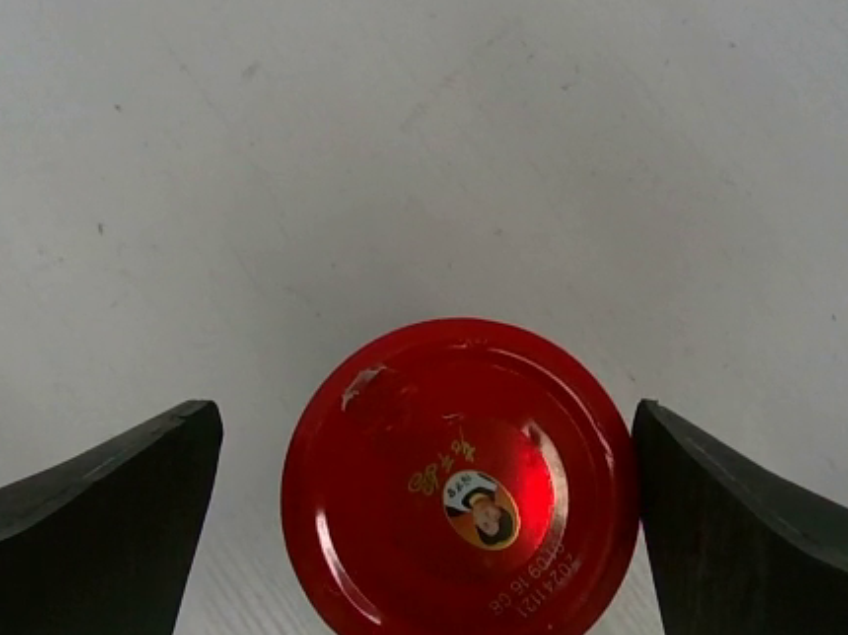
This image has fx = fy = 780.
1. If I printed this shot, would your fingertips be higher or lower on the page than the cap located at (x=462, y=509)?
Higher.
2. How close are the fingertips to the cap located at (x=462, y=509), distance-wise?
0.020 metres.
